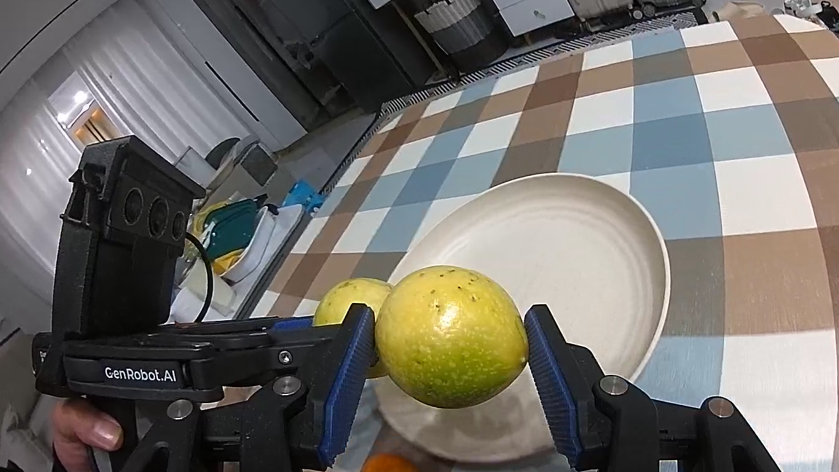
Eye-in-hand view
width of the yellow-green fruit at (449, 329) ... 43 millimeters.
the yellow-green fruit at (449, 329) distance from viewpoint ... 103 millimeters.
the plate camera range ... 240 millimeters.
